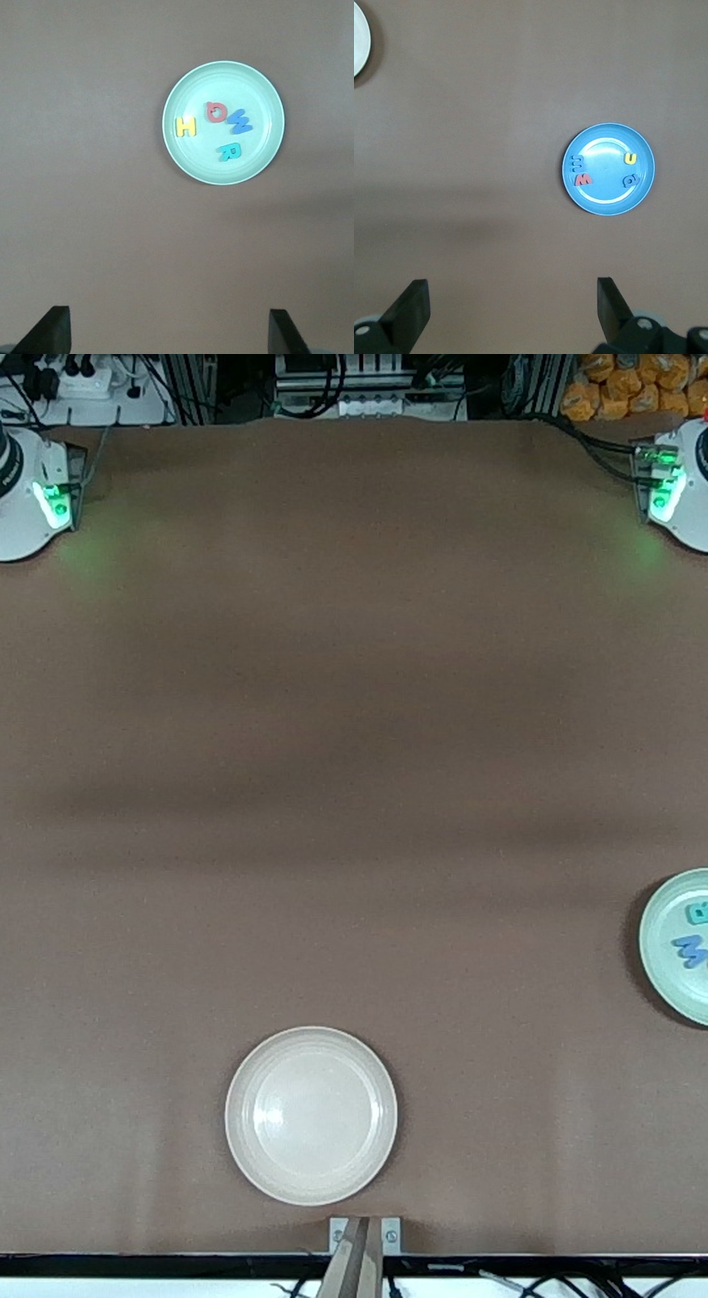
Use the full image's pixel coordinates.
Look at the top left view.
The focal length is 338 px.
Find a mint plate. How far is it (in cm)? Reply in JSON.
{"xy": [197, 165], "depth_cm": 58.2}
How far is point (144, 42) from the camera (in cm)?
55.6
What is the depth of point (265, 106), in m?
0.558
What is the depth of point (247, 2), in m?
0.540
